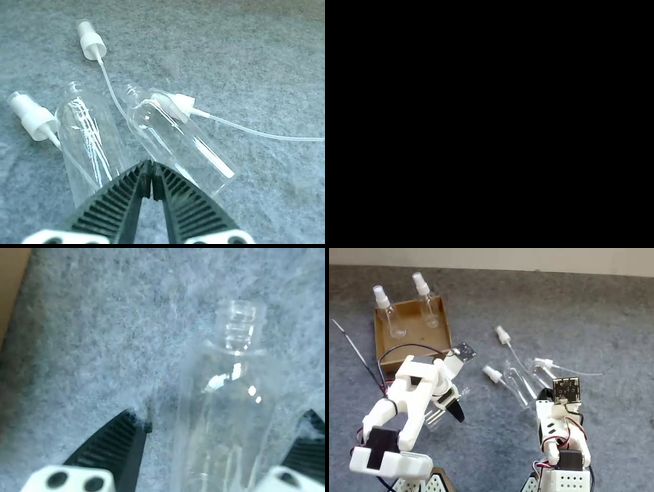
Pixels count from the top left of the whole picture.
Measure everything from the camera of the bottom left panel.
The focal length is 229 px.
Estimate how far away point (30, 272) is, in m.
0.105
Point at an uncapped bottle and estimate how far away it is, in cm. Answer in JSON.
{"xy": [234, 375], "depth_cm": 11.4}
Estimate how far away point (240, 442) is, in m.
0.130
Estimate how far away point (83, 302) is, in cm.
10.9
